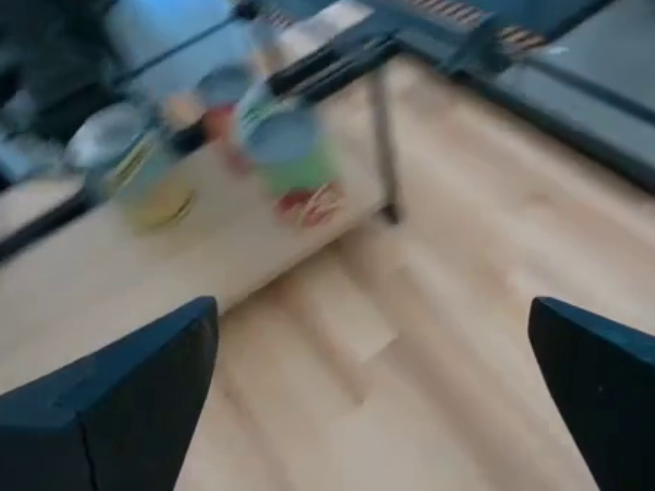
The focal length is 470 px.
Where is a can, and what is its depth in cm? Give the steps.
Location: (119, 151)
Opposite edges: (88, 118), (184, 215)
Apparent size = sqrt((184 - 88)^2 + (215 - 118)^2) = 136 px
Real size: about 11.8 cm
Depth = focal length * real size / apparent size = 470 * 11.8 / 136 = 40.8 cm
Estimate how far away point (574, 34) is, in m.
1.86
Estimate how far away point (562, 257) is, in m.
0.40
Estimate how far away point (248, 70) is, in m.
0.44
